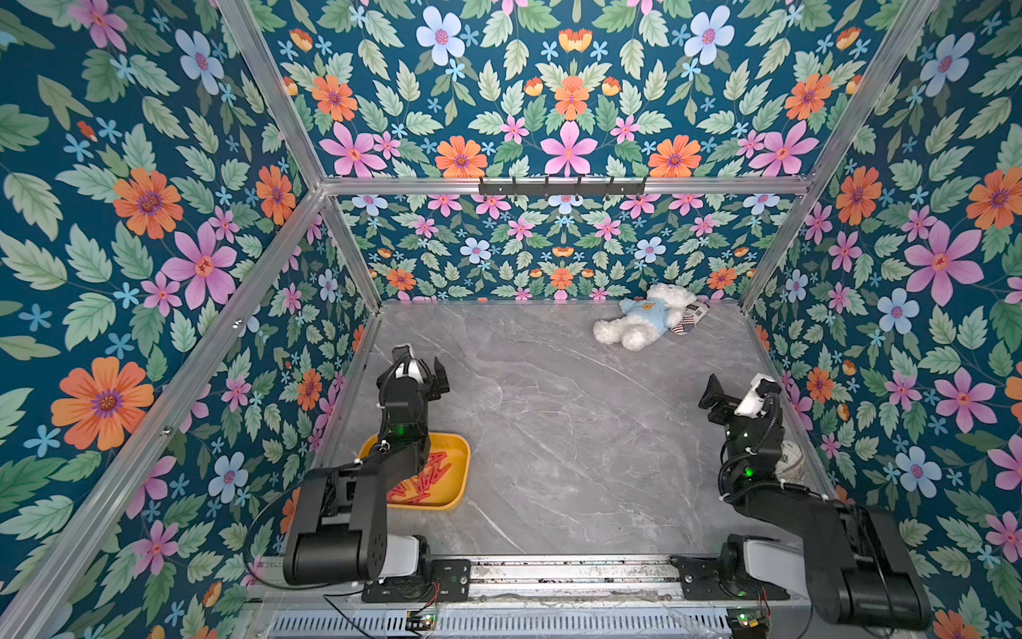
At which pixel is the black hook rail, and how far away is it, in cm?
(489, 187), 93.4 cm
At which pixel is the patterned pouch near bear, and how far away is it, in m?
(694, 311), 1.159 m
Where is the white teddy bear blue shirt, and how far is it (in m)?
(640, 322), 1.084 m
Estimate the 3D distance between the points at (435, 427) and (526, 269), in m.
0.521
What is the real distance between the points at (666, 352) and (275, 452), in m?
0.985
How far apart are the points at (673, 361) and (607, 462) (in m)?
0.367
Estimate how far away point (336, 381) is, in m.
1.064
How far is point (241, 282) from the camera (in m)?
0.727
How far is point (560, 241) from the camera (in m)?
1.101
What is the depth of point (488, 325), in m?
1.168
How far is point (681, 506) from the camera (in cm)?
84.4
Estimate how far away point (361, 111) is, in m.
0.829
